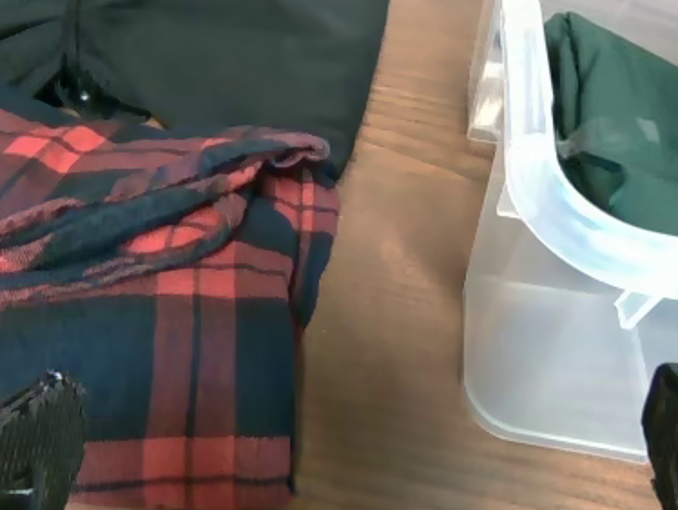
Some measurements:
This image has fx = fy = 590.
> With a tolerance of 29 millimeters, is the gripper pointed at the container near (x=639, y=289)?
No
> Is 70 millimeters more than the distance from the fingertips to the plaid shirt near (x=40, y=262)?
No
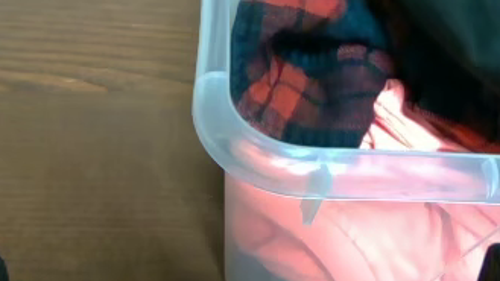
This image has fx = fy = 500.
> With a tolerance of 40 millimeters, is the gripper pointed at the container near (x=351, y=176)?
Yes
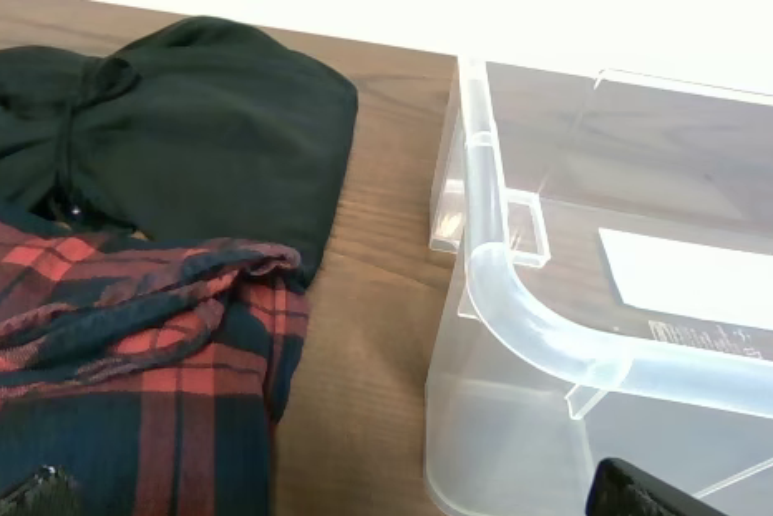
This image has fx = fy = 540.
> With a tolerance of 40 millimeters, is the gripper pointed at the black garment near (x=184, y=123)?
No
